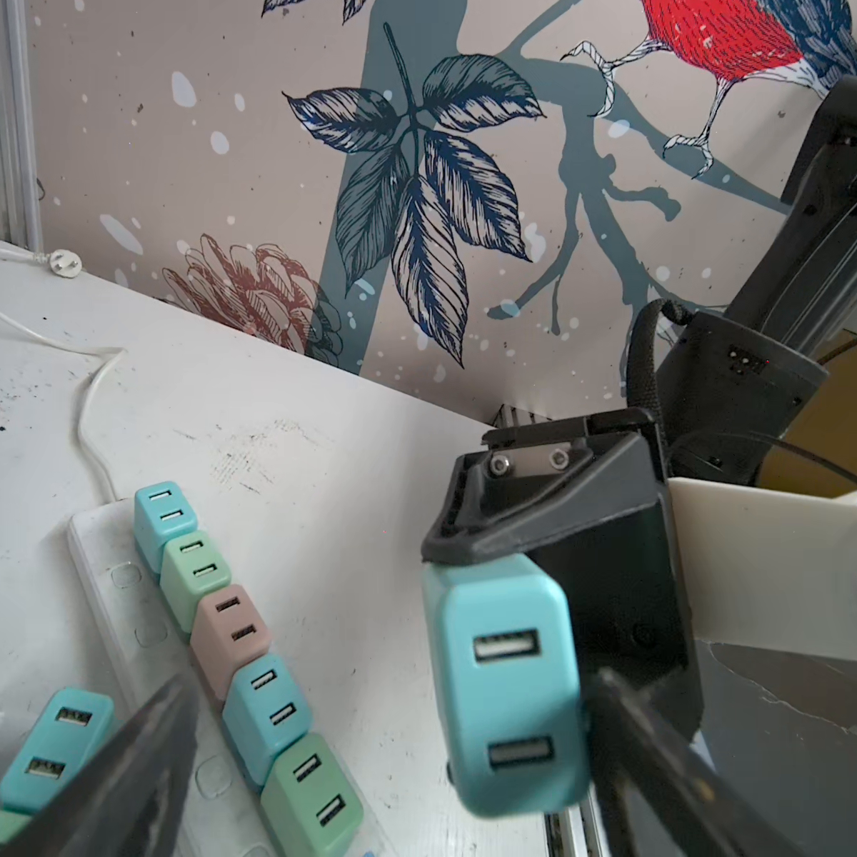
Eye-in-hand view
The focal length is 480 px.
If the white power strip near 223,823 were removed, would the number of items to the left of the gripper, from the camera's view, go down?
yes
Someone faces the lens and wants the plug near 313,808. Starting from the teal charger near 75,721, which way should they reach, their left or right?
left
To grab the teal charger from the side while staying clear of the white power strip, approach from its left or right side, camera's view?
left
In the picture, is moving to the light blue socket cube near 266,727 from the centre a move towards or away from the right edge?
away from
